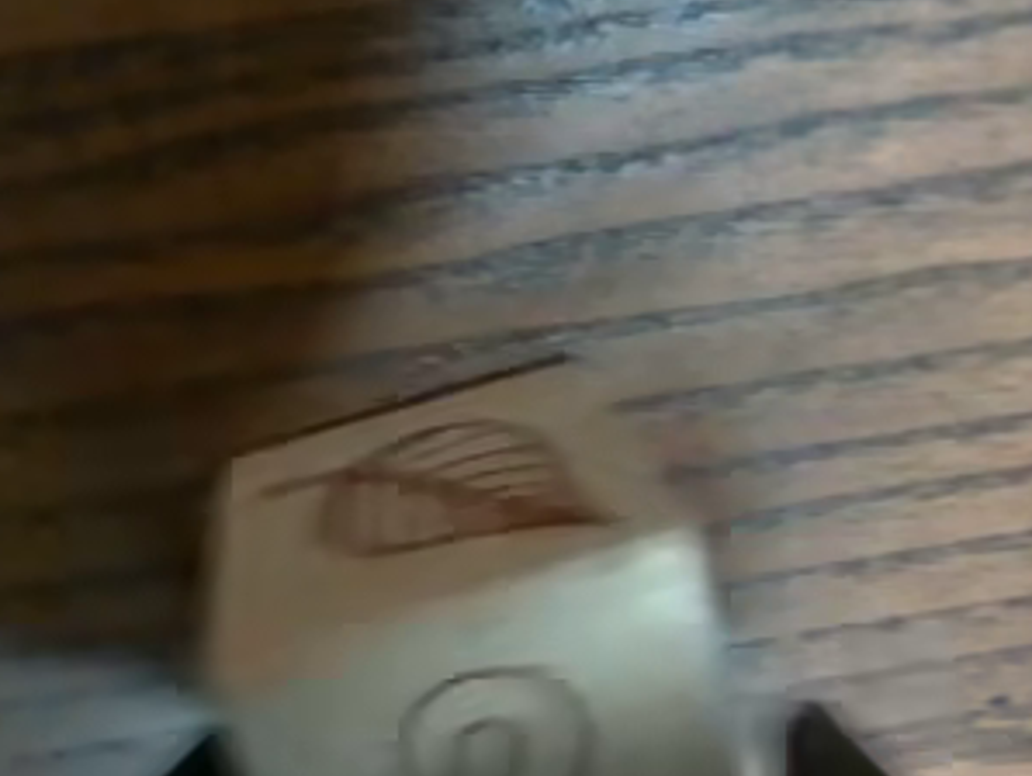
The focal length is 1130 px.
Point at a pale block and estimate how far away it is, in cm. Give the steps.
Location: (465, 642)
Opposite edges: (232, 749), (712, 589)
Apparent size = √((712 - 232)² + (749 - 589)²) = 506 px
Physical size ≈ 3.3 cm
Depth = focal length · physical size / apparent size = 1130 · 3.3 / 506 = 7.4 cm
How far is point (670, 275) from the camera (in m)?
0.092
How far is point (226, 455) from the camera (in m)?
0.092
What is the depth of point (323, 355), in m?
0.090
